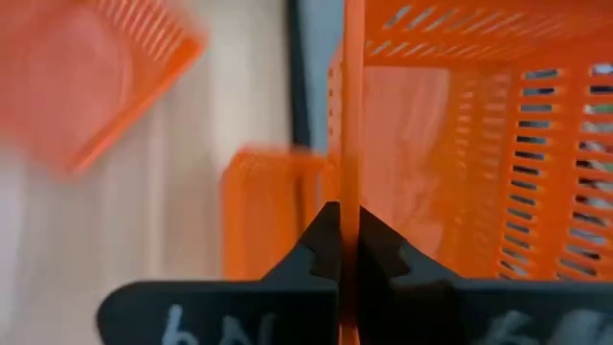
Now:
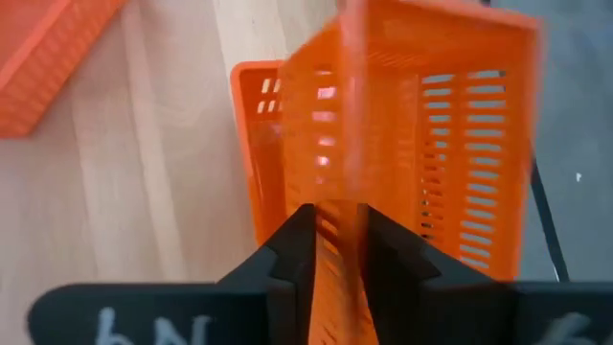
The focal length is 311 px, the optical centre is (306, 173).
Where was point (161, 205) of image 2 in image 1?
[139, 247]
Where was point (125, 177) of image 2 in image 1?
[118, 225]
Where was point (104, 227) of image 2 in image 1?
[97, 260]
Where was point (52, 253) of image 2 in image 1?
[53, 276]
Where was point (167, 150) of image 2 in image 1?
[150, 210]
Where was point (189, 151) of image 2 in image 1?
[164, 212]
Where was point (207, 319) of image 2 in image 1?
on the gripper
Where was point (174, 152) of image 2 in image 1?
[155, 212]
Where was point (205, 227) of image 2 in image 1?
[167, 266]
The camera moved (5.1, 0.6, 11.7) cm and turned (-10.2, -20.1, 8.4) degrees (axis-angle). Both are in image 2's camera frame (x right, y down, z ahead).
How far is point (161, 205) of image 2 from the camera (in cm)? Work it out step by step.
In image 1: (139, 247)
Lens distortion: small
With the camera's turn undone = (139, 247) rotated by (10.2, 20.1, -8.4) degrees = (271, 198)
Shift in x = 271 - 161 = 110 px
Pixels from centre = 271 - 306 = -35 px
Depth = (focal length * move right - pixels from centre * move ahead) / shift = (311 * 5.1 - (-35) * 11.7) / 110 = (1586.1 - (-409.5)) / 110 = 1995.6 / 110 = 18.1 cm
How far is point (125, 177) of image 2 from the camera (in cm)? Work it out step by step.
In image 1: (118, 225)
Lens distortion: small
With the camera's turn undone = (118, 225) rotated by (10.2, 20.1, -8.4) degrees = (251, 182)
Shift in x = 251 - 125 = 126 px
Pixels from centre = 251 - 306 = -55 px
Depth = (focal length * move right - pixels from centre * move ahead) / shift = (311 * 5.1 - (-55) * 11.7) / 126 = (1586.1 - (-643.5)) / 126 = 2229.6 / 126 = 17.7 cm
